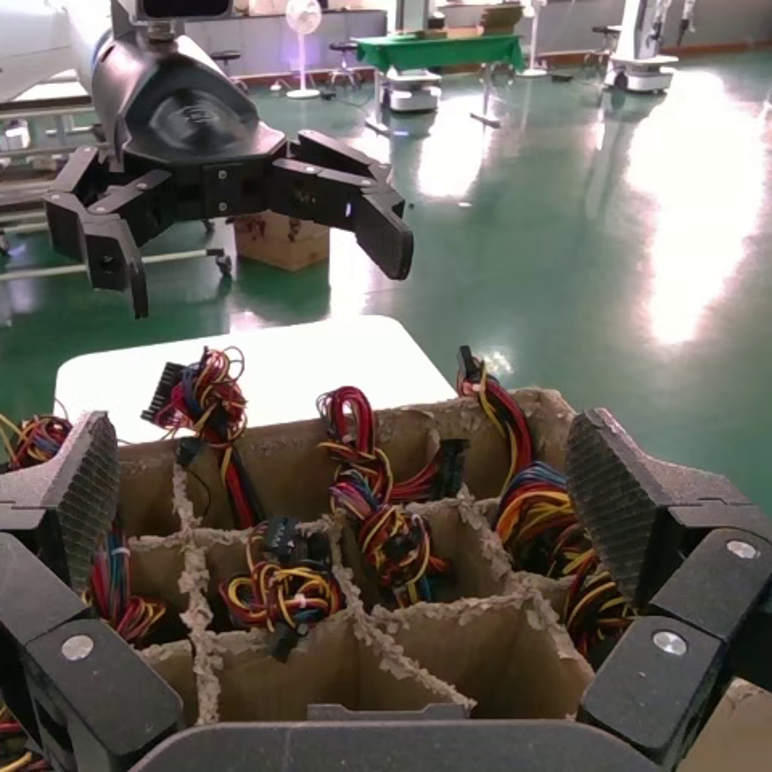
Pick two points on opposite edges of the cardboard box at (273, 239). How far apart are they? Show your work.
Physical span ~ 41.8 cm
Edges: (236, 231), (328, 252)
Apparent span = sqrt((328 - 236)**2 + (252 - 231)**2) = 94 px
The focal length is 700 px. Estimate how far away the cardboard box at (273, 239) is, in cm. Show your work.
Distance from the camera = focal length * physical span / apparent span = 700 * 41.8 / 94 = 311.3 cm
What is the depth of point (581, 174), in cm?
419.3
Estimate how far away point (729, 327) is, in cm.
262.1
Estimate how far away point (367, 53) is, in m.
4.947
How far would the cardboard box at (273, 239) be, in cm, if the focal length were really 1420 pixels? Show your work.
Distance from the camera = focal length * physical span / apparent span = 1420 * 41.8 / 94 = 631.4 cm
